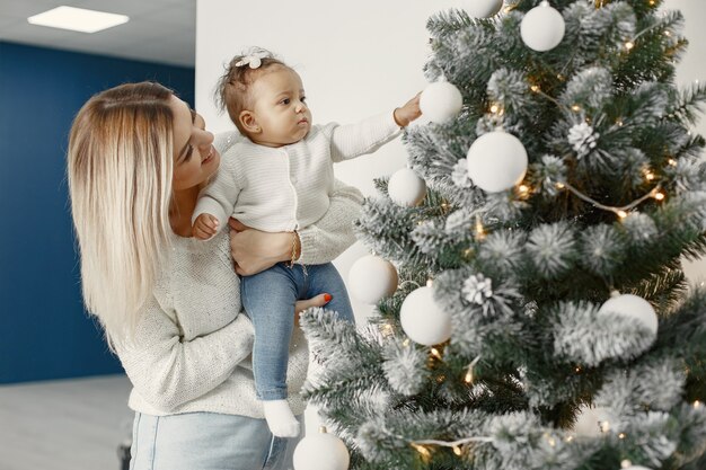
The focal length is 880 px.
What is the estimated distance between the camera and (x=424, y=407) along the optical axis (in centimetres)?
113

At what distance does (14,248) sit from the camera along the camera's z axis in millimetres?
6980

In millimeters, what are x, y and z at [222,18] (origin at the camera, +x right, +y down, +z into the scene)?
(-360, -599, 2445)

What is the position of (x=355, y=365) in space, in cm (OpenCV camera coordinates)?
(0, 16, 110)

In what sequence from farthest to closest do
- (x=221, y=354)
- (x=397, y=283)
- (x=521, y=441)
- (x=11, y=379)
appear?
1. (x=11, y=379)
2. (x=221, y=354)
3. (x=397, y=283)
4. (x=521, y=441)

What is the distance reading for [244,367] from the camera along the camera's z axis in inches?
58.1

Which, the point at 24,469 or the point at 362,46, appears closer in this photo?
the point at 362,46

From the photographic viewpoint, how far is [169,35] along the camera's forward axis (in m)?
6.54

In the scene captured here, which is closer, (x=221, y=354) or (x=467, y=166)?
(x=467, y=166)

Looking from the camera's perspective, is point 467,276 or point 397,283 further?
point 397,283

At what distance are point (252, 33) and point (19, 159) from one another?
5131mm

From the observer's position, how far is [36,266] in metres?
7.09

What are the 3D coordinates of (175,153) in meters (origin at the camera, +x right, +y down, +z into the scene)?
(-0.26, -0.12, 1.32)

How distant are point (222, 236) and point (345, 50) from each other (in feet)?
2.73

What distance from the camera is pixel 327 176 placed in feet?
4.95

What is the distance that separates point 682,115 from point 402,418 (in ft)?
1.59

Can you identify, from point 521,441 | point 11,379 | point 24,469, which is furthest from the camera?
point 11,379

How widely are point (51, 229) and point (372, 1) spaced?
18.7ft

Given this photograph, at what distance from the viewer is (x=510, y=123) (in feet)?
3.27

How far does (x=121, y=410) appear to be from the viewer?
6242 millimetres

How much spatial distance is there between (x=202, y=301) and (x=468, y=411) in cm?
51

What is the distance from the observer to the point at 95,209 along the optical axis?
4.21 ft

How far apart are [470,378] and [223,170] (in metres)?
0.62
